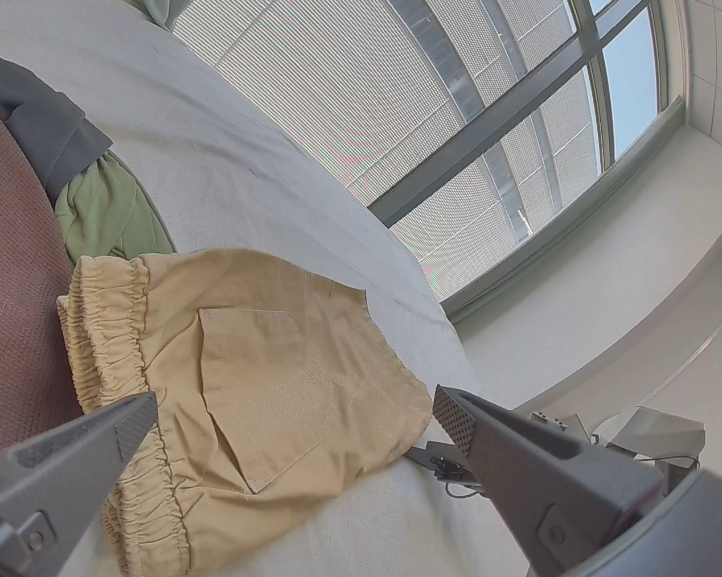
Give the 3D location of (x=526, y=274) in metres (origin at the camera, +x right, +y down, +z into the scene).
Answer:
(1.170, -0.071, 2.000)

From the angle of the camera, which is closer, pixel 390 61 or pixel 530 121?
pixel 390 61

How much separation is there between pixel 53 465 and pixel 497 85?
1750 millimetres

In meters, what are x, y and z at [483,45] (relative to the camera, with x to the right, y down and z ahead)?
(0.630, -1.066, 1.065)

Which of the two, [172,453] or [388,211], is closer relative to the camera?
[172,453]

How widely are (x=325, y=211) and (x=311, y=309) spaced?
1.462 ft

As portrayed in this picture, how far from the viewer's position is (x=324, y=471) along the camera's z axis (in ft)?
0.730

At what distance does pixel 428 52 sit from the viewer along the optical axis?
3.369 ft

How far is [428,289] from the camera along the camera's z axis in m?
1.476

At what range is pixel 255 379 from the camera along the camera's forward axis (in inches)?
8.29

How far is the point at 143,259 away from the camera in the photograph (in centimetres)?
11.4

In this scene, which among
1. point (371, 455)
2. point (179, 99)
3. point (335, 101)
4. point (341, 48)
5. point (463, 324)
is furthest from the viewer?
point (463, 324)

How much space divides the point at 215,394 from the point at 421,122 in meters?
1.437

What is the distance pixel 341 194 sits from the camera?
1080 millimetres

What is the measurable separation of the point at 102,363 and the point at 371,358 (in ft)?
1.279

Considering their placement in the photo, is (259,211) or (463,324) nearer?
(259,211)

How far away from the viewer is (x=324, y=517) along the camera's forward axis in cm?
22.0

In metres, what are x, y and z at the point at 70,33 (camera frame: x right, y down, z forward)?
(-0.399, -0.367, 0.185)

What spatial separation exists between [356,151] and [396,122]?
0.756 ft

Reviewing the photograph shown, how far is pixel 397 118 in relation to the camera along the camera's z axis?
120.7 cm

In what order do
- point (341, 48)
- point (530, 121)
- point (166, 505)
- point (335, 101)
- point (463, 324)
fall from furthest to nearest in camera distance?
point (463, 324), point (530, 121), point (335, 101), point (341, 48), point (166, 505)

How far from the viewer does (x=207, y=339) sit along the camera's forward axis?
17.0 cm

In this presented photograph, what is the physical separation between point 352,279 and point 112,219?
1.591ft
